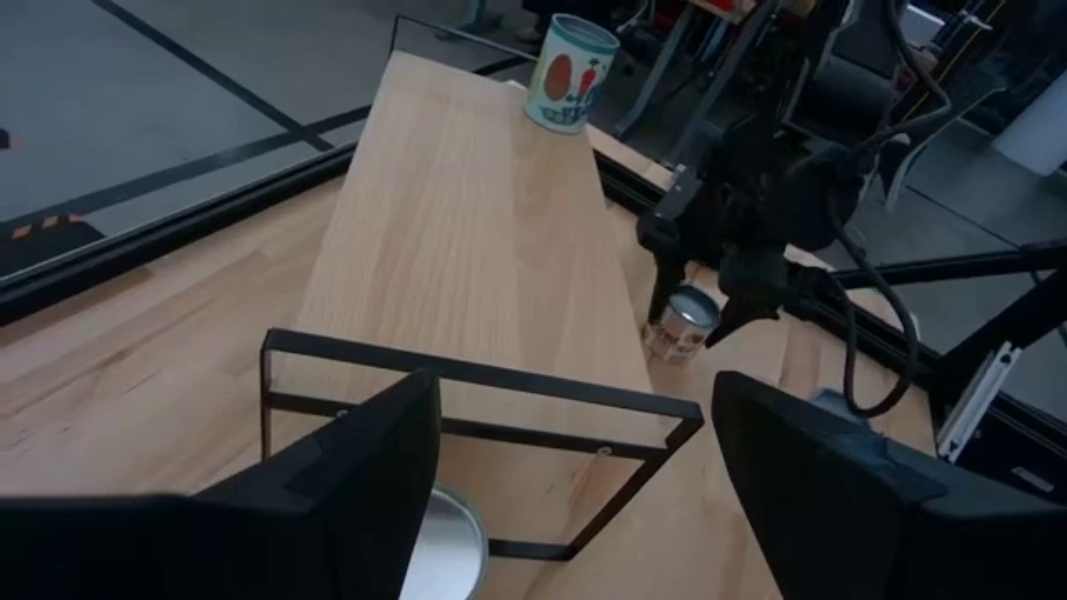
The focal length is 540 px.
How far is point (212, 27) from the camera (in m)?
2.44
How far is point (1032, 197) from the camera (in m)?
4.73
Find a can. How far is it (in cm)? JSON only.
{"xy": [676, 335], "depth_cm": 54.1}
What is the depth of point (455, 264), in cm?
33.5
